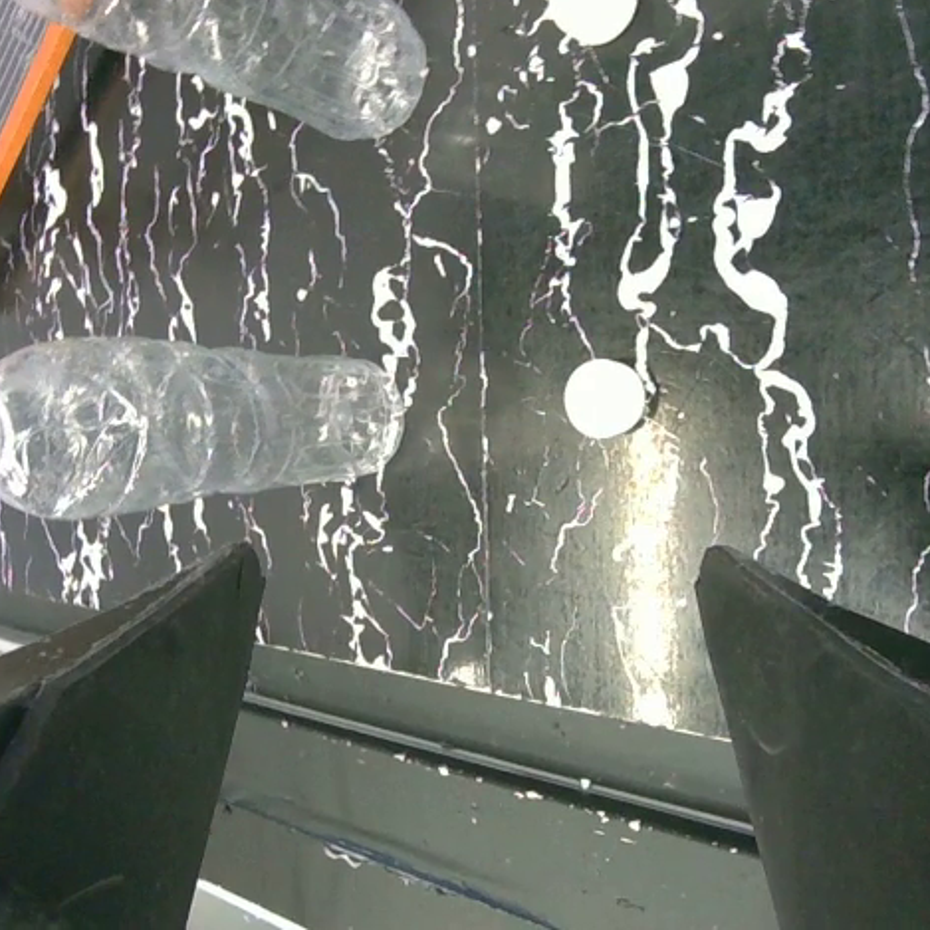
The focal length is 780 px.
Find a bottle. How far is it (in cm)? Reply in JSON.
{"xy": [80, 429], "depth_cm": 24.6}
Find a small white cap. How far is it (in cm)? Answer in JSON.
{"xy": [603, 399], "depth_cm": 31.9}
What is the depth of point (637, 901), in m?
0.328
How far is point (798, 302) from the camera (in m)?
0.277
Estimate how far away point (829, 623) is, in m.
0.102
